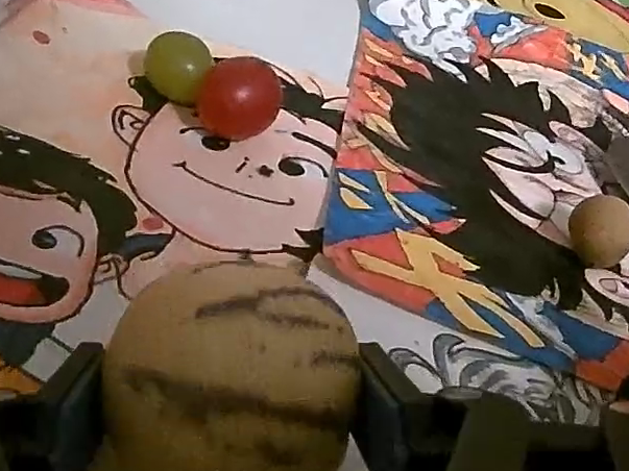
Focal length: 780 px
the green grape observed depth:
27.2 cm
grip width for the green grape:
2.5 cm
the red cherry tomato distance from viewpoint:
26.1 cm
